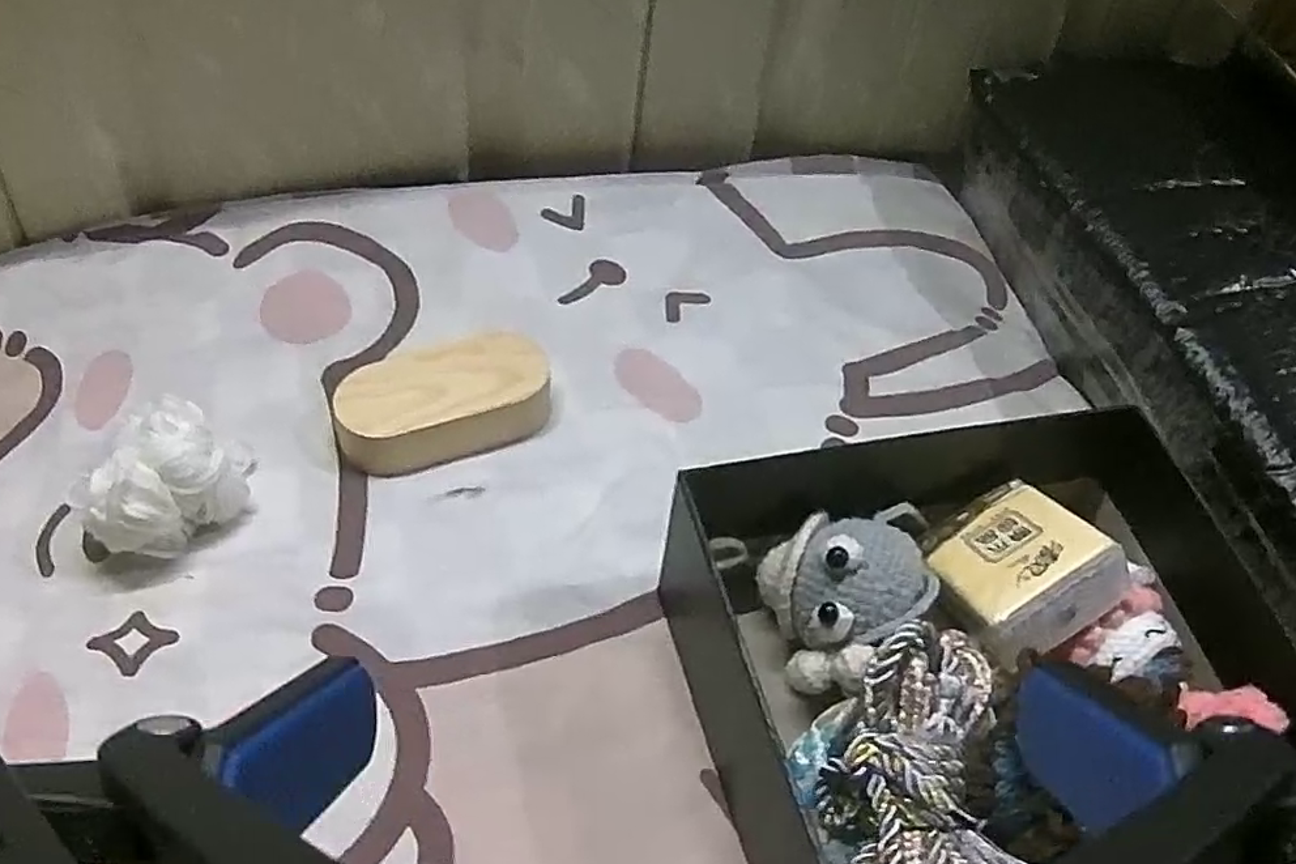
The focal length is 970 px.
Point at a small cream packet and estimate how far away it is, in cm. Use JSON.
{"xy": [1027, 564], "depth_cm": 31.1}
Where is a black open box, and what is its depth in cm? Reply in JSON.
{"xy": [699, 583], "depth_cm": 30.1}
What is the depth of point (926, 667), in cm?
27.2
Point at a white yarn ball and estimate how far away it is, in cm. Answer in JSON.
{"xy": [158, 477], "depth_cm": 31.5}
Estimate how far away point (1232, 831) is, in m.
0.07
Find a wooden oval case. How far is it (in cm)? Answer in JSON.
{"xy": [443, 399], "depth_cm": 37.9}
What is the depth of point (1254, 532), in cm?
36.1
